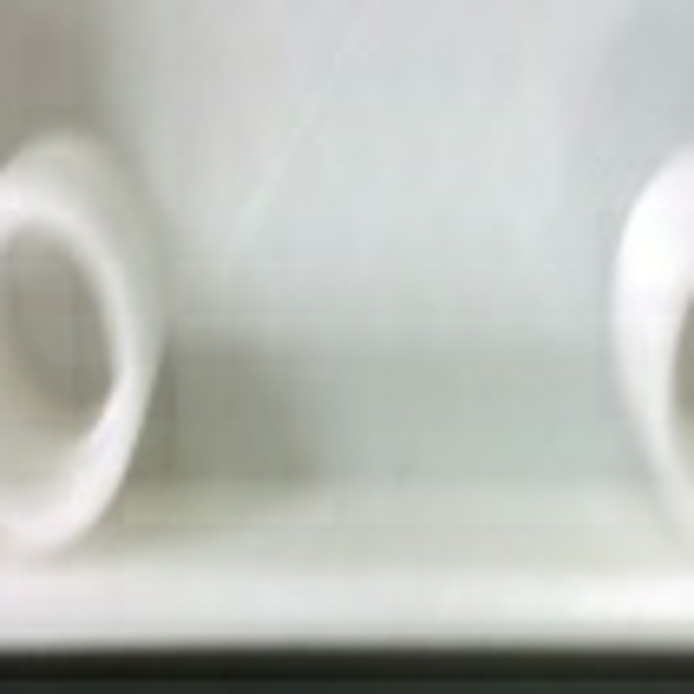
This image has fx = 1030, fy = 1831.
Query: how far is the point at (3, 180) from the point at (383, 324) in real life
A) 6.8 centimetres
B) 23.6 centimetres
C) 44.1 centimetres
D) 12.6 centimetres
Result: A) 6.8 centimetres
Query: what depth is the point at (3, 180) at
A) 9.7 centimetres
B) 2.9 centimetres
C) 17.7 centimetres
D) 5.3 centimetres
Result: C) 17.7 centimetres
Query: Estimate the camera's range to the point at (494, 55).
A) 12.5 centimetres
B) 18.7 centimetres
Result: B) 18.7 centimetres
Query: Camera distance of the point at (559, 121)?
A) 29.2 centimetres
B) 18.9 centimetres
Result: B) 18.9 centimetres
